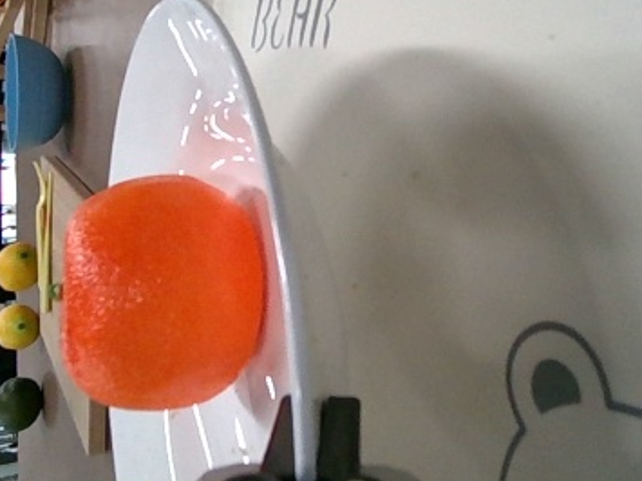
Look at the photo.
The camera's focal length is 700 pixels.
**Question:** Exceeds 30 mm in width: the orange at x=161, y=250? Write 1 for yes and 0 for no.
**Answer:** 1

